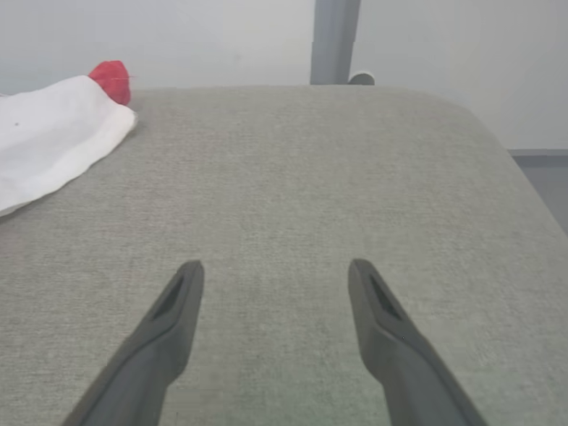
Locate any cloth and estimate the distance from the camera (centimetres). (16,137), 23.3cm
what depth is the spot at pixel (352,394) at 17.6cm.
Which is the more faraway one, the spot at pixel (123,24) or the spot at pixel (224,189)? The spot at pixel (123,24).
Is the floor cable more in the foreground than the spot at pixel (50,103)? Not in this picture.
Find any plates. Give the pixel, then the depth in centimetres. Not in view.
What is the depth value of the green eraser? Not in frame.
